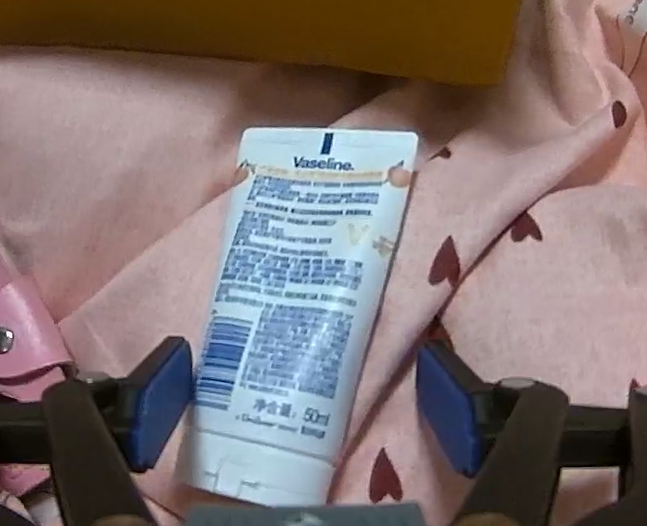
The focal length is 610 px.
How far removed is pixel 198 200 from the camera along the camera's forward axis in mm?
218

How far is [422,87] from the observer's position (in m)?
0.234

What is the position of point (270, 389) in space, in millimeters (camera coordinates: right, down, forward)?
(-14, 33, 162)

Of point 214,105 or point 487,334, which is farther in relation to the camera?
point 214,105

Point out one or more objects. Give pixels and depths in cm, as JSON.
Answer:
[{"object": "Vaseline tube", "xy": [301, 302], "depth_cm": 16.9}]

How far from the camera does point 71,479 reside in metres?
0.068

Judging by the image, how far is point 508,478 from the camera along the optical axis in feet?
0.236

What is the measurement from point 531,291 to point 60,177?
170 millimetres

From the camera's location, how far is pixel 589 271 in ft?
0.527

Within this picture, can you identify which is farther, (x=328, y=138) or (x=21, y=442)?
(x=328, y=138)

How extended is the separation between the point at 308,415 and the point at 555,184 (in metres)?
0.105

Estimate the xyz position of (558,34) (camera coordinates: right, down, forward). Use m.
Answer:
(0.098, -0.092, 0.231)

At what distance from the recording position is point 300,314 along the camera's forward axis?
0.550 ft

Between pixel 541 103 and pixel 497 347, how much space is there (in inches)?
4.62

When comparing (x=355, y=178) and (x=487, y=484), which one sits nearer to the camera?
(x=487, y=484)

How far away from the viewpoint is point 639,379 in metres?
0.143

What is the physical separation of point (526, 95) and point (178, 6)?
139 mm

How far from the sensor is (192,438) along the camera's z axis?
0.166m
